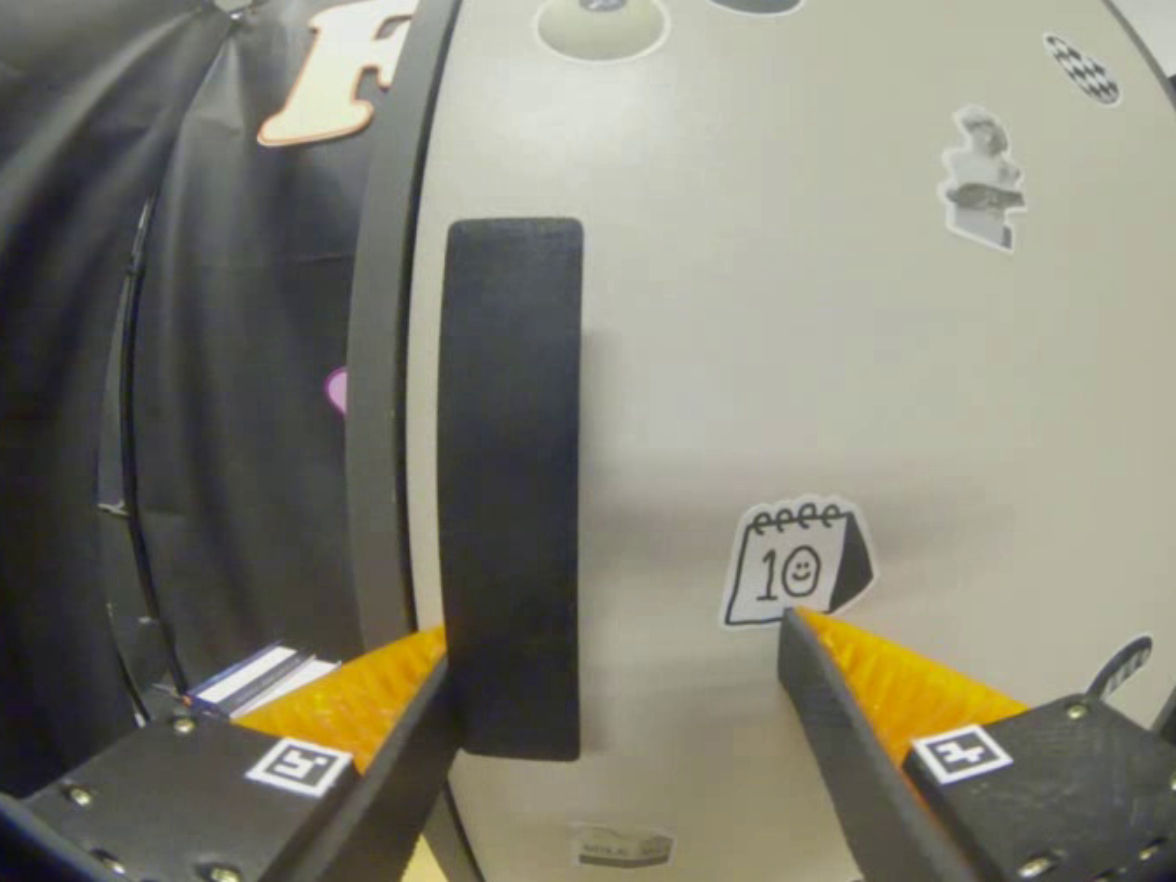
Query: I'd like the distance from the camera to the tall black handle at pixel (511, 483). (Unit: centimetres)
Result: 11.4 centimetres
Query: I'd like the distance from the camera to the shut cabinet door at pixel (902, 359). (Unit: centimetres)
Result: 15.6 centimetres
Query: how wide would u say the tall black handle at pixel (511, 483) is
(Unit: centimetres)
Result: 2.9 centimetres
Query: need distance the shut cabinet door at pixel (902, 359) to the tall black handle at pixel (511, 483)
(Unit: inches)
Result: 4.6 inches
